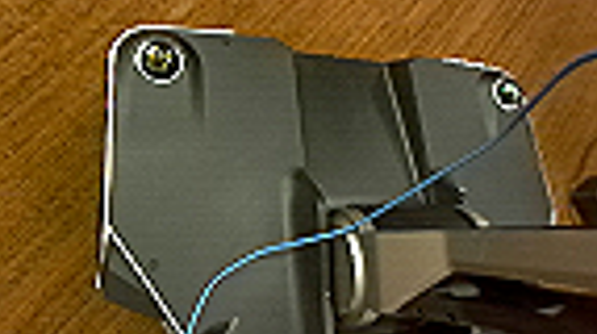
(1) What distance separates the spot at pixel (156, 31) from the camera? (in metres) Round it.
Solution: 0.45
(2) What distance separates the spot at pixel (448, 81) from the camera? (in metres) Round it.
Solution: 0.61
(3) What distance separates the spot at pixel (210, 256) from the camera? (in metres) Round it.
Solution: 0.40
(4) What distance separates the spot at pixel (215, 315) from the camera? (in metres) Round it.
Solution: 0.39
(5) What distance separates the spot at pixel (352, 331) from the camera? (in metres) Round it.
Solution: 0.42
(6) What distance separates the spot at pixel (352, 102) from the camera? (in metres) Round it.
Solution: 0.57
